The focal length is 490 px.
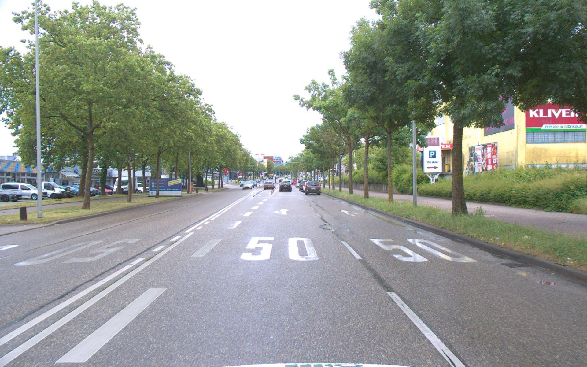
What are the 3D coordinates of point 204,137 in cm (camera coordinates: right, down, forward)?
(-980, -431, 5157)

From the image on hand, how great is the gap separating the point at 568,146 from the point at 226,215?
3781 cm

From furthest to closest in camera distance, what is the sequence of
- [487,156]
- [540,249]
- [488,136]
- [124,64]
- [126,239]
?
1. [488,136]
2. [487,156]
3. [124,64]
4. [126,239]
5. [540,249]

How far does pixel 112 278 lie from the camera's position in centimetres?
774

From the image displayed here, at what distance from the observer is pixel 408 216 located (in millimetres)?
20065

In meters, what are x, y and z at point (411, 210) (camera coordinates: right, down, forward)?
(4.80, 1.20, 21.00)

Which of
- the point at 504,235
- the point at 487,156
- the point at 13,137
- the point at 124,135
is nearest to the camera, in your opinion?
the point at 504,235

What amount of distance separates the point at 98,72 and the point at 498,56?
23.4 meters

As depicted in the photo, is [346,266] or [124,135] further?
[124,135]

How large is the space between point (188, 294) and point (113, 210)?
80.1 feet

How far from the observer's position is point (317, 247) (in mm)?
11420

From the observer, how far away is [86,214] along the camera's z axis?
25154 millimetres

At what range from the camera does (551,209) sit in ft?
67.1

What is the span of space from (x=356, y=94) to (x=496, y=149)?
34.7m

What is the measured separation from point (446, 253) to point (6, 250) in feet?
35.0

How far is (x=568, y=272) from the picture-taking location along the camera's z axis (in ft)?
27.8

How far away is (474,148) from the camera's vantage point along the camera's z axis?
2071 inches

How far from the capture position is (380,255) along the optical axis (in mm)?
10316

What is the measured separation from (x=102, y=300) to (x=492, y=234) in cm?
957

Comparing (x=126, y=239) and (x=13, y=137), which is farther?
(x=13, y=137)

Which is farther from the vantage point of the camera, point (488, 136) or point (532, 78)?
point (488, 136)

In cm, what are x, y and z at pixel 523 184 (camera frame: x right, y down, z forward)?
(1107, 17, 2422)

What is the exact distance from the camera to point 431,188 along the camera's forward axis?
129 feet
